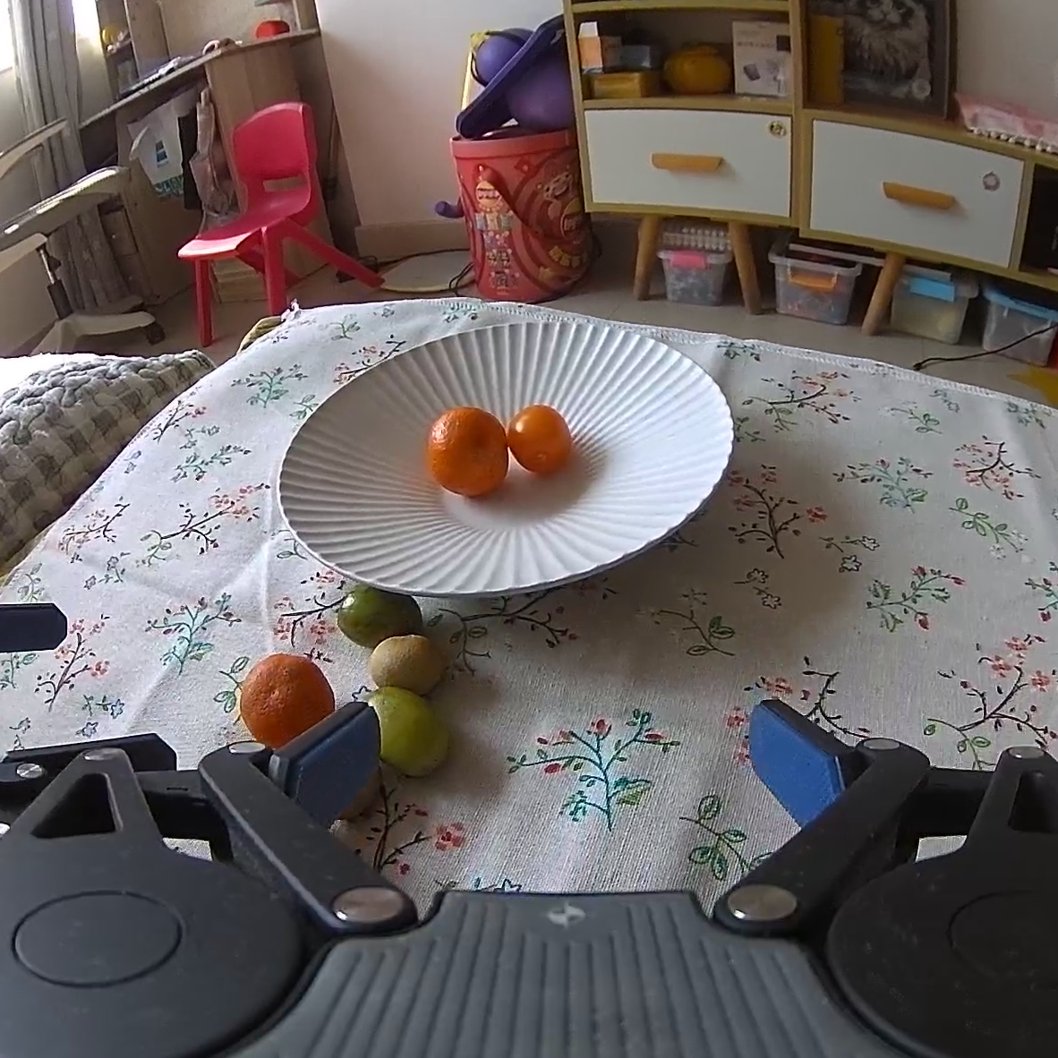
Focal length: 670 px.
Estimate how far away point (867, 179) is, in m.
0.856
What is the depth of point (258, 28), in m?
1.196
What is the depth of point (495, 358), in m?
0.360
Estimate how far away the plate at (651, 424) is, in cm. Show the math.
Real size ≈ 20.1 cm
Edges: (280, 504), (729, 414)
Apparent size = √((729 − 280)² + (504 − 414)²) = 458 px
Depth = focal length × real size / apparent size = 670 × 20.1 / 458 = 29.4 cm
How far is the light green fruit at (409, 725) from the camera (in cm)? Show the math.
Real size ≈ 3.0 cm
Edges: (400, 688), (422, 774)
Apparent size = √((422 − 400)² + (774 − 688)²) = 89 px
Depth = focal length × real size / apparent size = 670 × 3.0 / 89 = 22.6 cm
